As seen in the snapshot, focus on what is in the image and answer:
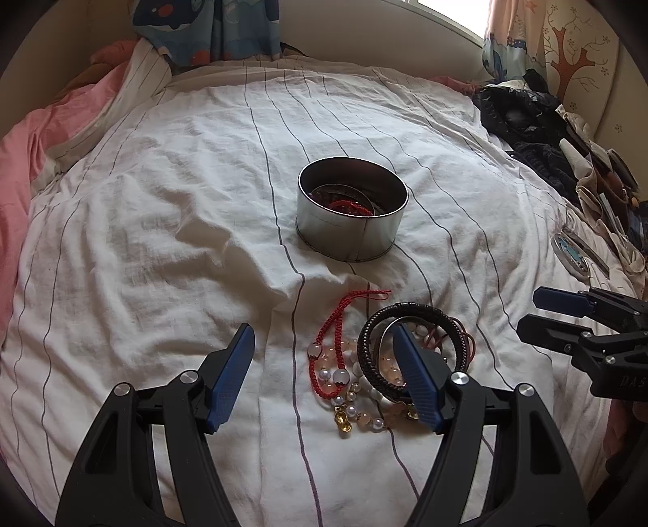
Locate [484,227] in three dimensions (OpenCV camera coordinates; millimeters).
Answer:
(189, -43, 244)

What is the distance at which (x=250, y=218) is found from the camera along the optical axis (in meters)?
0.203

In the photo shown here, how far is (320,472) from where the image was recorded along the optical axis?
0.297ft

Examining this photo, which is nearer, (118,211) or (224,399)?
(224,399)

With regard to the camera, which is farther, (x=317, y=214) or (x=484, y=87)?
(x=484, y=87)

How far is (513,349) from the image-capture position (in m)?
0.166

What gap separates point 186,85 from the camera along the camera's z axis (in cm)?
48.5

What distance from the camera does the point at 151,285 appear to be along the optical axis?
14.9 centimetres

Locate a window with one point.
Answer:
(450, 10)

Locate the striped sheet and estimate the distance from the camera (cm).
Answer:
[161, 202], 19.2 cm

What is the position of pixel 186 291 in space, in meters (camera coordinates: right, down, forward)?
(-0.093, 0.018, 0.154)

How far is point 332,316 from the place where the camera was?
6.46 inches

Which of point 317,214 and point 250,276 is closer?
point 250,276

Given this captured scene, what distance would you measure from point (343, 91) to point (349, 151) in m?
0.404

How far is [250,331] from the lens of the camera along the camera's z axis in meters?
0.113

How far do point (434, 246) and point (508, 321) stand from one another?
0.109m

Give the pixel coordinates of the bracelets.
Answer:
(373, 360)

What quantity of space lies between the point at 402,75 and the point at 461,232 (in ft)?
2.857

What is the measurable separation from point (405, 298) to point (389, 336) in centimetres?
3.4

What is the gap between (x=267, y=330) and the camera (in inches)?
5.94
